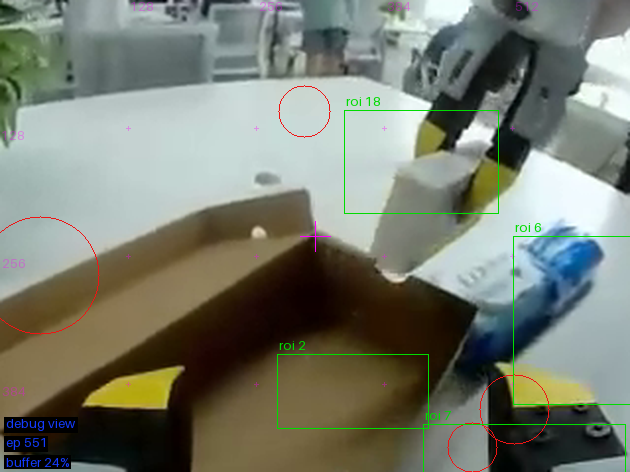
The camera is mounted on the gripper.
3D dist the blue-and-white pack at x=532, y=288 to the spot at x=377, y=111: 765 mm
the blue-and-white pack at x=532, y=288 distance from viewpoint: 353 mm
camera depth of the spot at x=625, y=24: 197 mm
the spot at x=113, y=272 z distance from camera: 367 mm
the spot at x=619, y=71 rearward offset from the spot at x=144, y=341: 3047 mm
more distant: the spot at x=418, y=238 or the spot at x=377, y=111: The spot at x=377, y=111
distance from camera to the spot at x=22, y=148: 631 mm
